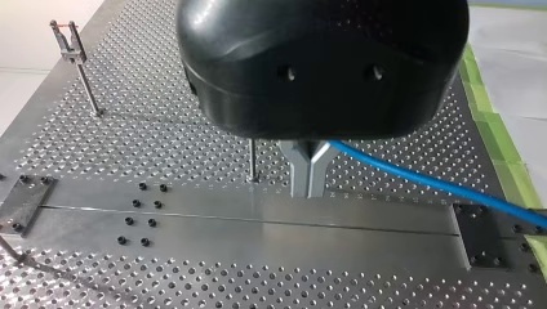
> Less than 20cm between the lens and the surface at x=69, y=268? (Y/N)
N
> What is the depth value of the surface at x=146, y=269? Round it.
About 49cm
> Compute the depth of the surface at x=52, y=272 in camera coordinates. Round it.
About 48cm
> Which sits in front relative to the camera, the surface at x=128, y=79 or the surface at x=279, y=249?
The surface at x=279, y=249
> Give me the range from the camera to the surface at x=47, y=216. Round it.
About 54cm
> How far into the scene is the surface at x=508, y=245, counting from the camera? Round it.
About 52cm
